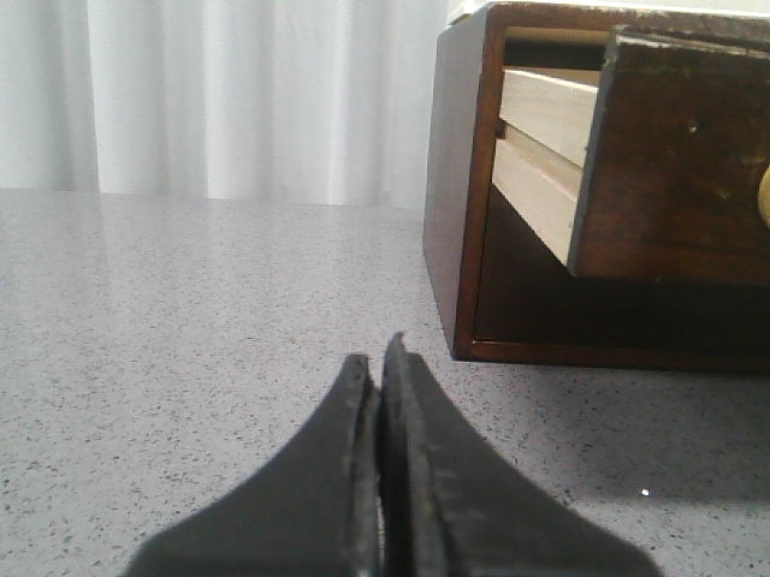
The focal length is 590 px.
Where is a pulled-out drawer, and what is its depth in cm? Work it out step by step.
Location: (632, 165)
Endpoints: (629, 277), (638, 30)
Apparent size = √((638 − 629)² + (277 − 30)²) = 247 px
Actual size ≈ 7.8 cm
Distance from the camera = focal length × actual size / apparent size = 590 × 7.8 / 247 = 18.6 cm
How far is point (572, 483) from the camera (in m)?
0.268
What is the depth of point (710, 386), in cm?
36.1
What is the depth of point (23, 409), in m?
0.305
